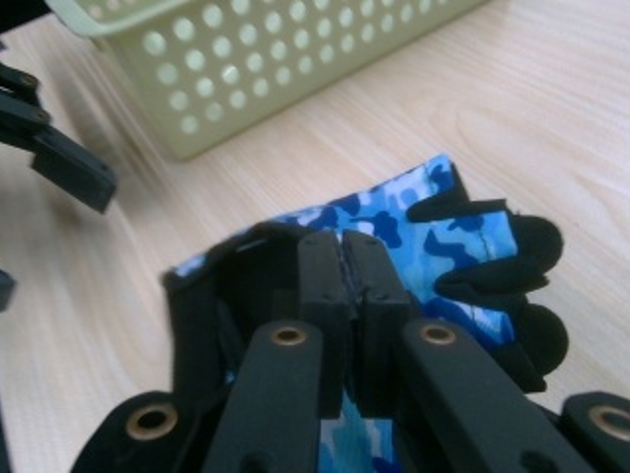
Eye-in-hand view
**Question:** How far back from the lens is the glove at pixel (459, 237)? Round it.
**Answer:** Approximately 0.12m.

**Question:** Work out how much farther the spot at pixel (404, 158) lies from the camera than the spot at pixel (144, 320) does. Round it.
**Answer:** Approximately 0.04m.

**Question:** I want the depth gap: how far behind the spot at pixel (213, 54) is the spot at pixel (345, 60)? Round it.
**Answer:** Approximately 0.05m.

**Question:** Between the spot at pixel (571, 129) and the spot at pixel (34, 121), which is further from where the shot was taken?
**Answer:** The spot at pixel (571, 129).

**Question:** How far would I have to move to get from the basket at pixel (274, 60) to the spot at pixel (213, 54) in a straight line? Round it.
**Answer:** Approximately 0.04m.

**Question:** Give the depth of the basket at pixel (274, 60) relative to the camera. Round it.
**Answer:** Approximately 0.23m.

**Question:** How far does the camera sit from the spot at pixel (156, 276)? Round it.
**Answer:** Approximately 0.20m.

